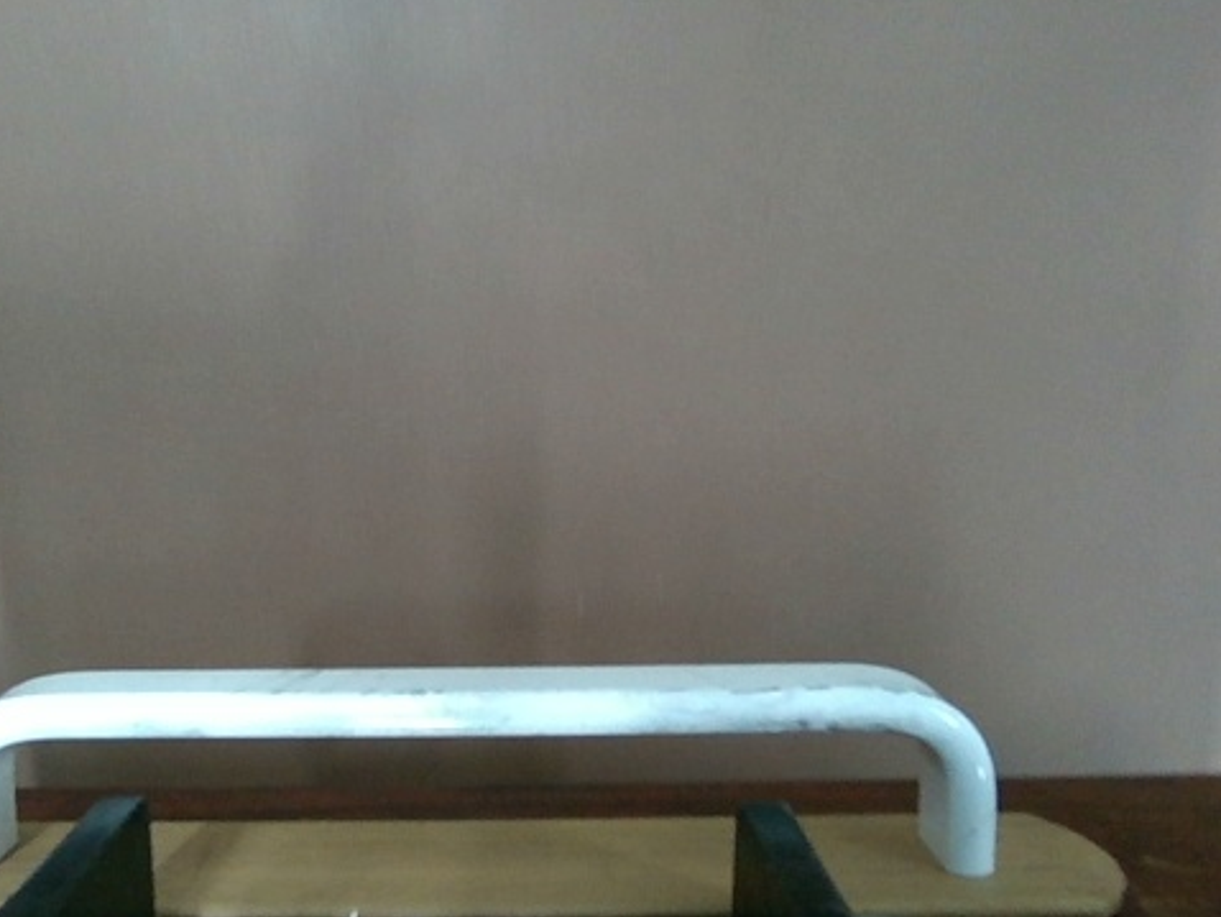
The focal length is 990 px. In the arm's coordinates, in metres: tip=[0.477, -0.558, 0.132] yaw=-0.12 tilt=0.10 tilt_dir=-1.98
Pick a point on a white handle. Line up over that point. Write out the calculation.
White handle: pixel (448, 706)
Spot straight below the gripper: (441, 857)
Error right in the picture ~ 0.001 m
Error up in the picture ~ 0.023 m
Picture right, in the arm's axes = (cos(yaw), sin(yaw)) = (cos(-0.12), sin(-0.12)) = (0.993, -0.120)
Picture up, in the arm's axes = (-sin(yaw), cos(yaw)) = (0.120, 0.993)
Move = error right * picture right + error up * picture up = 0.001 * (0.993, -0.120) + 0.023 * (0.120, 0.993) = (0.004, 0.023) m
New position = tip + move = (0.477, -0.558) + (0.004, 0.023) = (0.481, -0.535) m
Length of the move = sqrt(0.004**2 + 0.023**2) = 0.023 m
Already lined up (within 0.02 m)? 0.023 >= 0.02, so no
